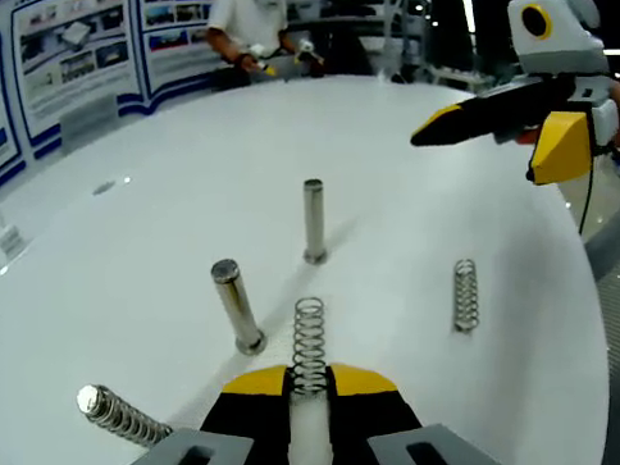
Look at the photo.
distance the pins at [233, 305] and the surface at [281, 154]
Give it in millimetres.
283

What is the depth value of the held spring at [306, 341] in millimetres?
140

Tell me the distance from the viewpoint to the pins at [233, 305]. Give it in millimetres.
110

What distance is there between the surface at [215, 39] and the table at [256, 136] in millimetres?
1087

